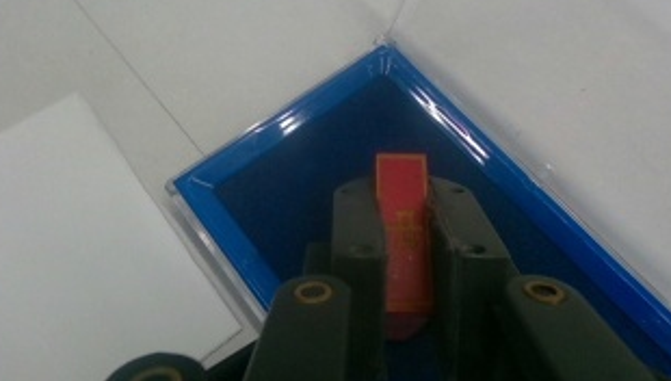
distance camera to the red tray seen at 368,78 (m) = red tray not found
blue tray (x, y) = 535,215
